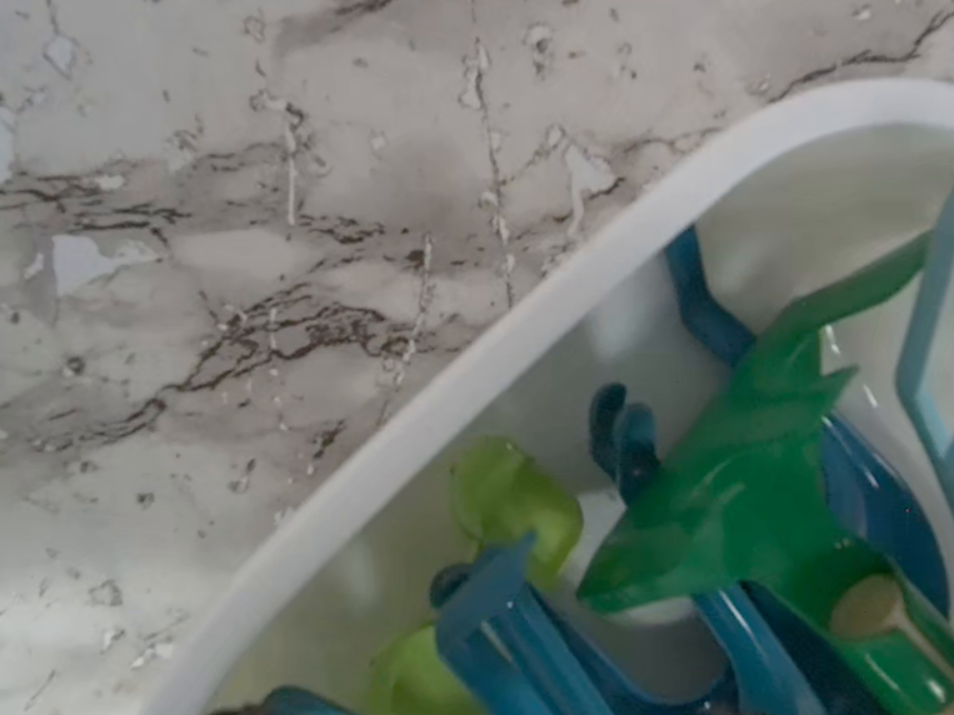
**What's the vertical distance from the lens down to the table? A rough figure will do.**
16 centimetres

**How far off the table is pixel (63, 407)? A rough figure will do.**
0 centimetres

